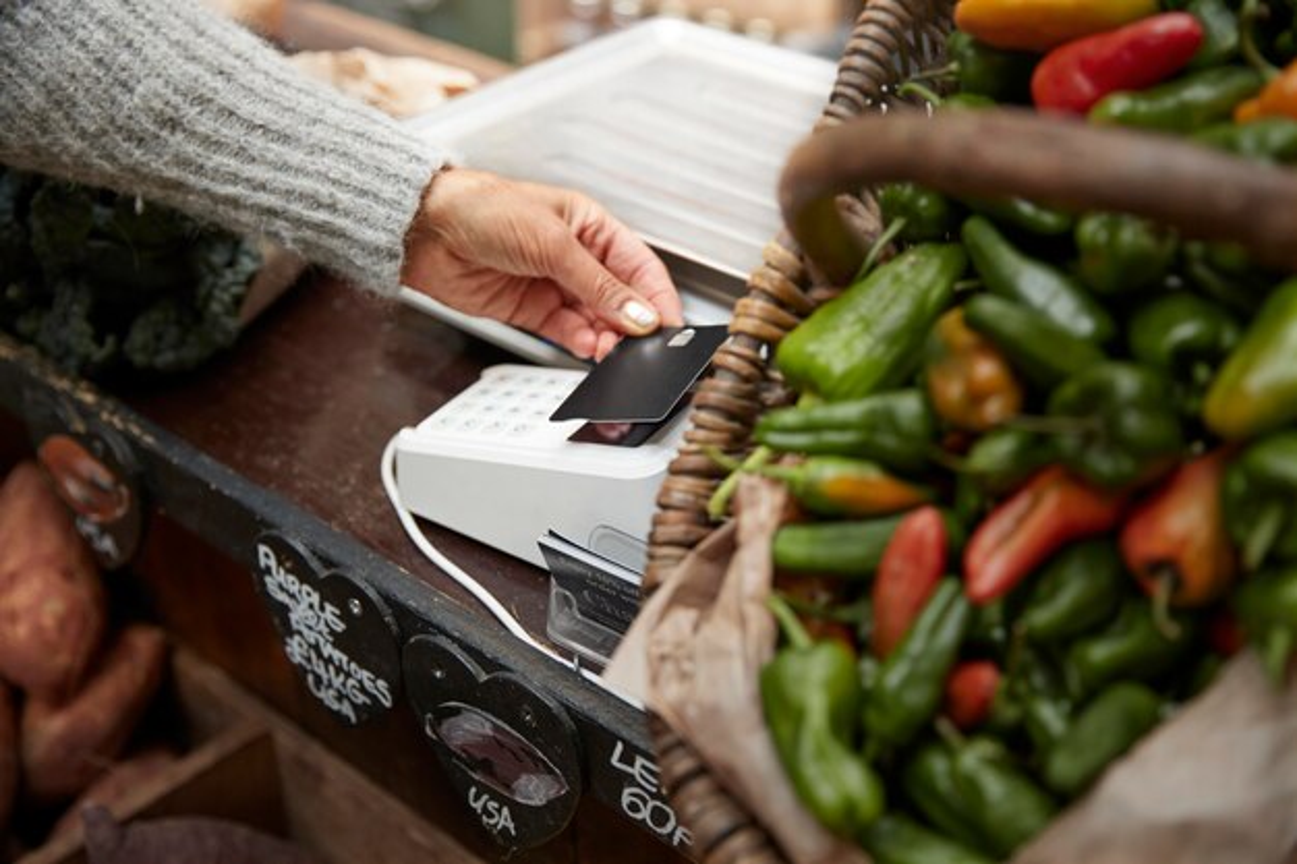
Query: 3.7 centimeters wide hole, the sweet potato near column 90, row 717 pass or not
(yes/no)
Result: no
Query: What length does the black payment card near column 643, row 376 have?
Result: 9.5 centimeters
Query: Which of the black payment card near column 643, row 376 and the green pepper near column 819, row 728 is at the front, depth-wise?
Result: the green pepper
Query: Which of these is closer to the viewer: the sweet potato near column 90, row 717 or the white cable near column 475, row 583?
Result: the white cable
